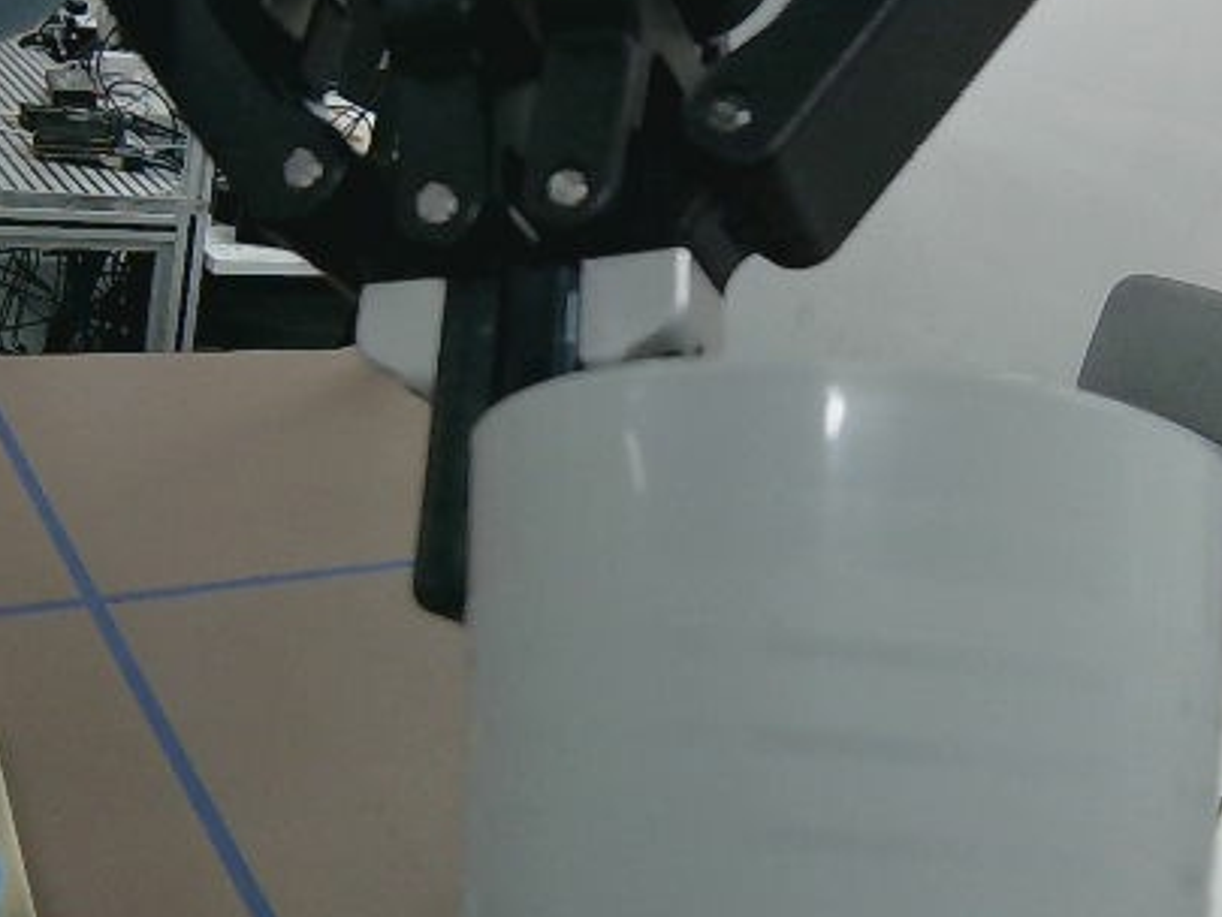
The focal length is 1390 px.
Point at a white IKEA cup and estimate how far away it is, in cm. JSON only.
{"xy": [849, 656], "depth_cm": 11.1}
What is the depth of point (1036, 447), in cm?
11.6
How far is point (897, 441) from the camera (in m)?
0.11
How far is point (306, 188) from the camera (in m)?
0.18
